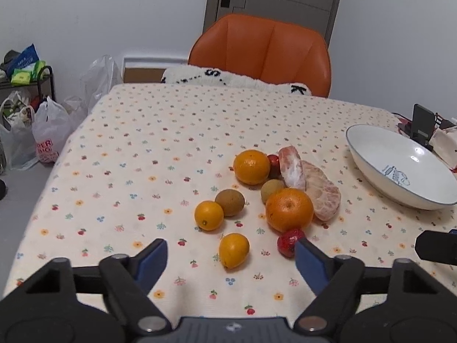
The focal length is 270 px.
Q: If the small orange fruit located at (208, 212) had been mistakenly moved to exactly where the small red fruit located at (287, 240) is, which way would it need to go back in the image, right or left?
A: left
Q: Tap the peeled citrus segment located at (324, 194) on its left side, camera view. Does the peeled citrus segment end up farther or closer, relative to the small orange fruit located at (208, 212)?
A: farther
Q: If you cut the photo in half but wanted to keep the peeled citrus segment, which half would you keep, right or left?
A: right
